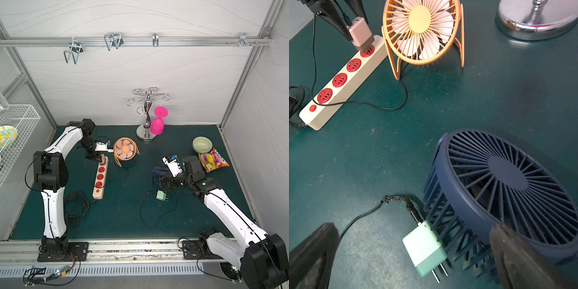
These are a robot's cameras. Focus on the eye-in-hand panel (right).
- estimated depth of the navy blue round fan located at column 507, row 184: 15.7 centimeters.
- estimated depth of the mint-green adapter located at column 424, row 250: 20.3 centimeters.
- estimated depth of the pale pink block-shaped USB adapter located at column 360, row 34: 30.1 centimeters.
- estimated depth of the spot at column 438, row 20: 27.8 centimeters.
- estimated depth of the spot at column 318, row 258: 7.4 centimeters.
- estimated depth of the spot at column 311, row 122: 30.4 centimeters.
